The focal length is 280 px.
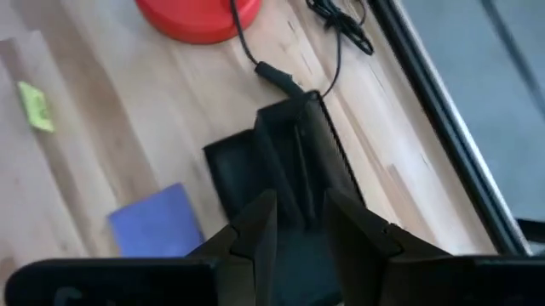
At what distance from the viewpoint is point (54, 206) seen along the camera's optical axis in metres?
0.27

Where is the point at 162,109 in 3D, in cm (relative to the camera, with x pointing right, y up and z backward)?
(-12.4, 4.9, -29.6)

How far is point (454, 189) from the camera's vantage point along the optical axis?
0.34 metres

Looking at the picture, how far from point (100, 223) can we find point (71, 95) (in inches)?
5.37

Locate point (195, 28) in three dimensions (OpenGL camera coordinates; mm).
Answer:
(-87, 134, -291)

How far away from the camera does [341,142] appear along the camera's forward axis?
0.32 m

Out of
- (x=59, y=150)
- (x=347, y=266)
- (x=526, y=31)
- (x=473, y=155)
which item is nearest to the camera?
(x=347, y=266)

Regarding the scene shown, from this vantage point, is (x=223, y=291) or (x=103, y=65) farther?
(x=103, y=65)

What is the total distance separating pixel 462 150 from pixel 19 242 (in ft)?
1.58

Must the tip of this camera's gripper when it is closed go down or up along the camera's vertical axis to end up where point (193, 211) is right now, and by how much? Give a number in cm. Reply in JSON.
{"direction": "down", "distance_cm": 4.1}

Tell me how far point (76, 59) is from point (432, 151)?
416 millimetres

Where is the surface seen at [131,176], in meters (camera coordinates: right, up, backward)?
(-0.150, -0.023, -0.283)

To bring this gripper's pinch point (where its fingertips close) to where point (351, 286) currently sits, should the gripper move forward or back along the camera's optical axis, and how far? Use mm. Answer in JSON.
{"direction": "back", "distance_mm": 31}

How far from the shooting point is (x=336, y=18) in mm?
327

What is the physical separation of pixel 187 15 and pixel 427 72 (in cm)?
28.2

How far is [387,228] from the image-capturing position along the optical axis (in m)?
0.07

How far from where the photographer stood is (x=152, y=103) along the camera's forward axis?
296mm

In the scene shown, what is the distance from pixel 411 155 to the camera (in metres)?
0.33

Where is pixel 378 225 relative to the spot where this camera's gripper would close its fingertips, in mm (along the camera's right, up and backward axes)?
(16, 0, 36)

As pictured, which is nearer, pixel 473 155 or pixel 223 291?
pixel 223 291

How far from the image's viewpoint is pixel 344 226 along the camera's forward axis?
0.08 metres

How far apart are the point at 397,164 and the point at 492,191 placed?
4.84 inches

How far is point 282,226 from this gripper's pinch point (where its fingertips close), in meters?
0.20

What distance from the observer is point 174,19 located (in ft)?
0.94

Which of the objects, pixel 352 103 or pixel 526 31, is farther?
pixel 526 31

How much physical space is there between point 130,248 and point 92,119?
139 millimetres

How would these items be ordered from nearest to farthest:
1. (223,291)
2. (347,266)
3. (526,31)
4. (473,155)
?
(223,291)
(347,266)
(473,155)
(526,31)
